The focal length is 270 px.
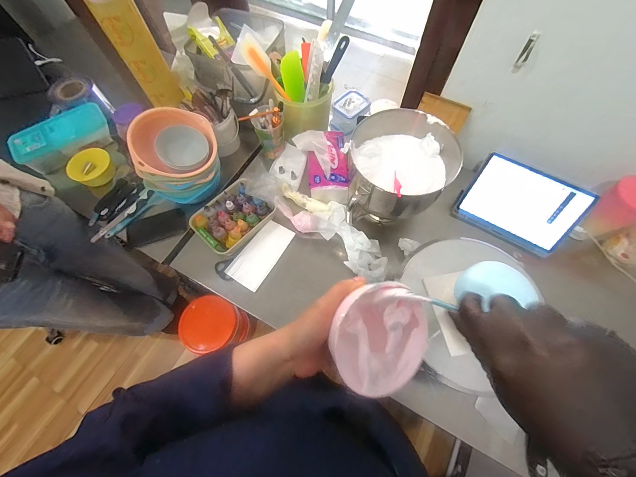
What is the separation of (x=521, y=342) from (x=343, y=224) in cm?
57.2

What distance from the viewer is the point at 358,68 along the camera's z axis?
1.927 meters

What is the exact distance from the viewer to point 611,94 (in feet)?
2.039

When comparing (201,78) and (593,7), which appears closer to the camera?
(593,7)

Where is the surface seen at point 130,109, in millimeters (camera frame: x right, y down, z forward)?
(-563, -388, 817)

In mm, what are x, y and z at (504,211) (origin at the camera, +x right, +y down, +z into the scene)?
(486, -71, 705)

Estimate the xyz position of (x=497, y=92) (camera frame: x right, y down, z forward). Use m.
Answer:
(0.429, -0.349, 0.647)

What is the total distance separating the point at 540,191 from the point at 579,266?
0.345 m

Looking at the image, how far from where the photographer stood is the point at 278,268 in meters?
0.706

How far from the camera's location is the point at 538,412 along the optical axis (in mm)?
170

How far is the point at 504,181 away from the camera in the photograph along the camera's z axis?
0.688 meters

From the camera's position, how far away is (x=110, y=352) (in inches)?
50.23

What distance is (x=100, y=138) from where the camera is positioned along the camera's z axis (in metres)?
0.850

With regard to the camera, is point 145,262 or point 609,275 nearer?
point 609,275

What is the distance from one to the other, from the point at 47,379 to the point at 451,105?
1936mm

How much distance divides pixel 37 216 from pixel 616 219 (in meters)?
1.318

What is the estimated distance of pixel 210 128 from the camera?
696mm

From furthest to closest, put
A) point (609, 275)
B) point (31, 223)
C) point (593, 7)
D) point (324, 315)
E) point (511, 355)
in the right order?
point (609, 275), point (31, 223), point (593, 7), point (324, 315), point (511, 355)

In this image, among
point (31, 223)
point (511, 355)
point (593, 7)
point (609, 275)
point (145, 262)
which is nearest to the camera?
point (511, 355)

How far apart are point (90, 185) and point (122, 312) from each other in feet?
1.702

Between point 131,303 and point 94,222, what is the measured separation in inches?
18.30

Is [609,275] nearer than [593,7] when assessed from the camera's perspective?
No

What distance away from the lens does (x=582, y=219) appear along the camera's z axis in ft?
2.169
